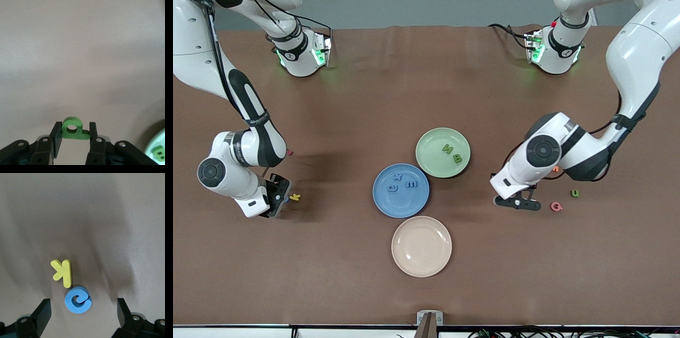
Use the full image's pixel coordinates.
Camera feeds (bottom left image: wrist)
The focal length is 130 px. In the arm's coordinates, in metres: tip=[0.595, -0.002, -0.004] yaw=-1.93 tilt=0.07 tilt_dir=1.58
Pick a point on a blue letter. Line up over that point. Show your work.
Blue letter: at (78, 300)
Where the gripper would land: (83, 304)
Error right in the picture ≈ -0.006 m
Error up in the picture ≈ 0.006 m
Picture right, in the arm's axes = (cos(yaw), sin(yaw)) = (cos(-1.93), sin(-1.93)) = (-0.352, -0.936)
Picture up, in the arm's axes = (-sin(yaw), cos(yaw)) = (0.936, -0.352)
Move = error right · picture right + error up · picture up = -0.006 · (-0.352, -0.936) + 0.006 · (0.936, -0.352) = (0.008, 0.004) m
Goal = tip + move = (0.595, -0.002) + (0.008, 0.004) = (0.603, 0.002) m
Distance to move = √(0.008² + 0.004²) = 0.009 m
Lined up already (within 0.02 m)? 0.009 < 0.02, so yes
